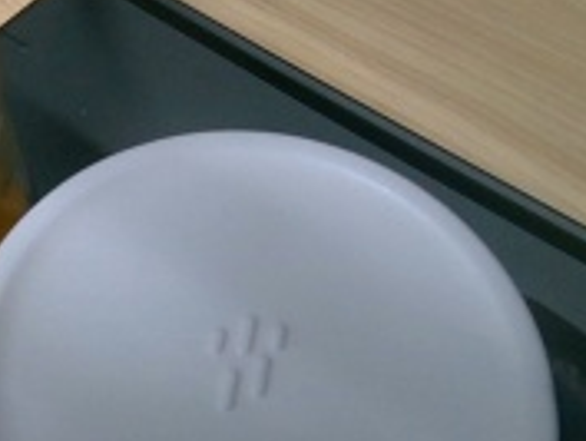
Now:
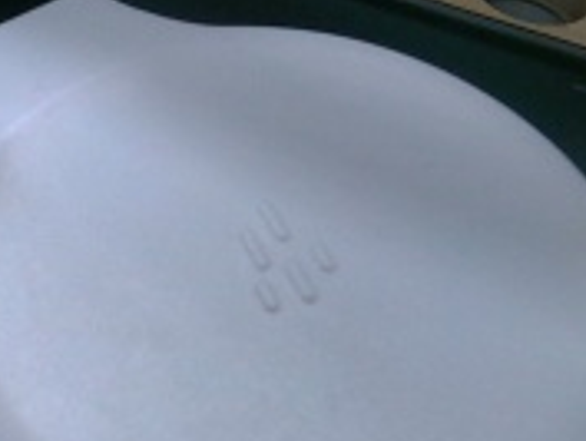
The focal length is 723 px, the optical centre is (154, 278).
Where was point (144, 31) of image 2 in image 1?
moved
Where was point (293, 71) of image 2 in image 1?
moved
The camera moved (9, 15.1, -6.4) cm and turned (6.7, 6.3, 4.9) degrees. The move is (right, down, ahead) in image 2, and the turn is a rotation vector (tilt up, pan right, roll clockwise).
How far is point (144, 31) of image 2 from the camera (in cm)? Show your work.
In image 1: it moved, so can't triangulate
Depth: about 6.5 cm
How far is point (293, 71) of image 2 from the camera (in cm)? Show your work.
In image 1: it moved, so can't triangulate
Depth: about 6.1 cm
